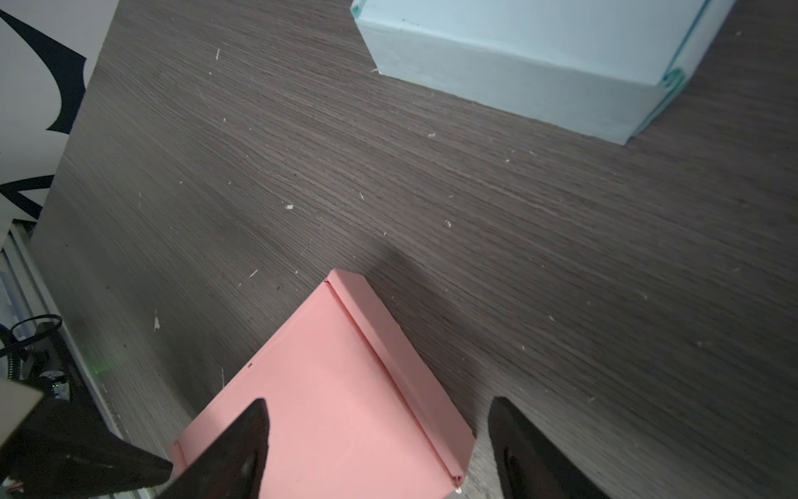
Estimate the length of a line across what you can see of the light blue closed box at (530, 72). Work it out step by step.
Real span: about 15.2 cm
Edge pixels: (379, 72), (693, 72)
Span in the image = 693 - 379 = 314 px
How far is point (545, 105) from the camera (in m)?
0.136
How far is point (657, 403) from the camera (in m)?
0.119
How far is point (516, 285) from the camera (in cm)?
14.5
